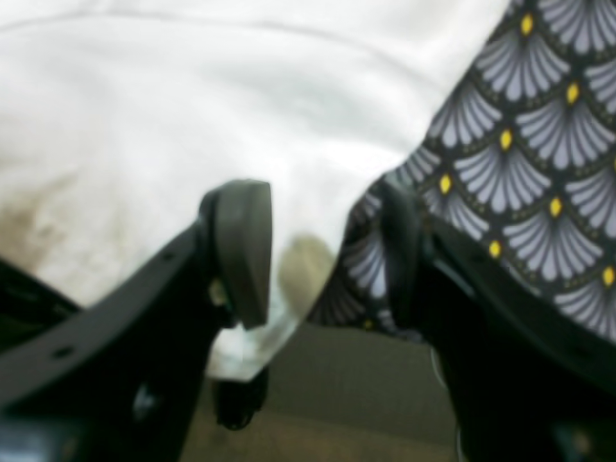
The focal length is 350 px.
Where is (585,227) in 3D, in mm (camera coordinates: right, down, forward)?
(98, -1, 118)

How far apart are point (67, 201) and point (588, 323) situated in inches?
7.73

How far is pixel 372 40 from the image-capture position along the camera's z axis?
0.411 ft

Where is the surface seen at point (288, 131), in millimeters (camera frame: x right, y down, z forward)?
(-7, -37, 131)

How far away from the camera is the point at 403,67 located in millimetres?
124

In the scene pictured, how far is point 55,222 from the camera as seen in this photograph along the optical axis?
0.454 ft

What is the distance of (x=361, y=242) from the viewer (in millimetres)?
130

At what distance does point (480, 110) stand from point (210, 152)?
100 millimetres

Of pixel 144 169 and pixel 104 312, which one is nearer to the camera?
pixel 104 312

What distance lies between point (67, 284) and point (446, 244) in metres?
0.138

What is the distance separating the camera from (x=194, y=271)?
0.269 ft

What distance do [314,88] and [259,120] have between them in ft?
0.077

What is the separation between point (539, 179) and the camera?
0.394ft

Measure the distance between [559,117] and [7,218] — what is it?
0.205m

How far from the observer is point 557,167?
119 mm

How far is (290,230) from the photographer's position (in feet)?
0.431

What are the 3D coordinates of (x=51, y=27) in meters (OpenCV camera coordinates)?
(-0.100, -0.079, 0.141)

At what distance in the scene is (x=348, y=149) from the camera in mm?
129

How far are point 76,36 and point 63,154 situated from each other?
1.81 inches

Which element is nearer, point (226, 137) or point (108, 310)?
point (108, 310)

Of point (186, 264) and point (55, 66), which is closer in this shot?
point (186, 264)
